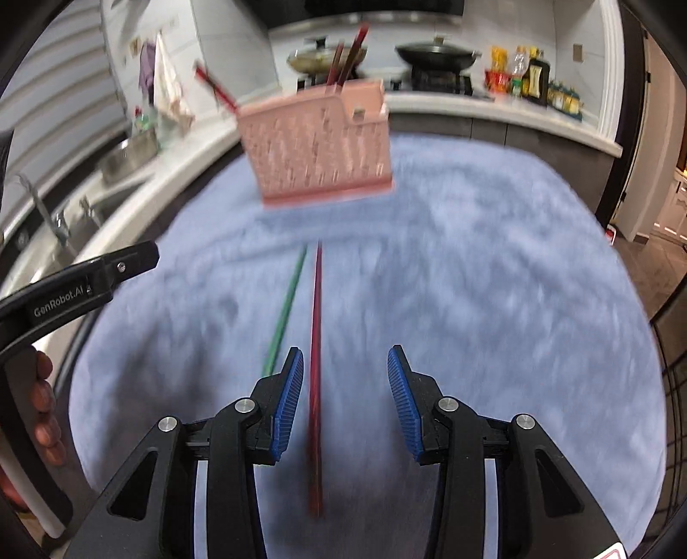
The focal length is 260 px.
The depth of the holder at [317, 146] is 29 cm.
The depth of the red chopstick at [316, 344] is 20 cm.
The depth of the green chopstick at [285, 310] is 23 cm.
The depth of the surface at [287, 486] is 14 cm.
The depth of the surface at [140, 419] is 17 cm.
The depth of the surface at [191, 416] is 17 cm.
